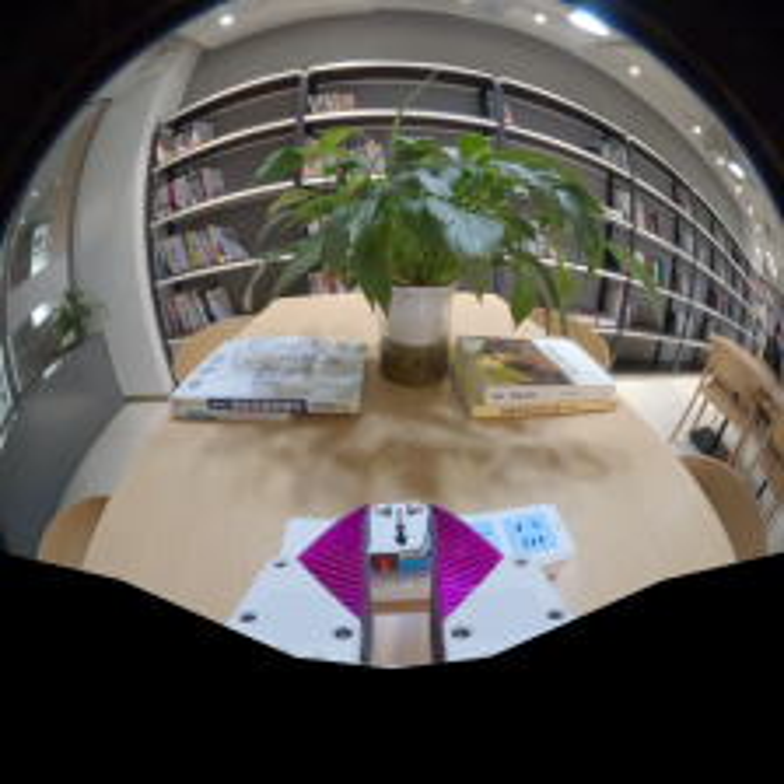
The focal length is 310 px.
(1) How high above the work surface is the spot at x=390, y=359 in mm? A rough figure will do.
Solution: 34
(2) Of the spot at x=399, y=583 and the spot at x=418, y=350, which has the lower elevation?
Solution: spot at x=399, y=583
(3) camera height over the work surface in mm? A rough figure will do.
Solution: 210
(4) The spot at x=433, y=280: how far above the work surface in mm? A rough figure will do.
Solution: 140
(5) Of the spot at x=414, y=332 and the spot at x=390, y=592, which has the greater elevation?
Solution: spot at x=414, y=332
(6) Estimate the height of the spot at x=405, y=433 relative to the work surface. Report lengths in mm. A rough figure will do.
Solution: 0
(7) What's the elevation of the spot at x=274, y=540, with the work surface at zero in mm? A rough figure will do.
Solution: 0
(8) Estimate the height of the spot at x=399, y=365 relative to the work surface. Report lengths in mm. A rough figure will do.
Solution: 28
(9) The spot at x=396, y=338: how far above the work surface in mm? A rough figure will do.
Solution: 64
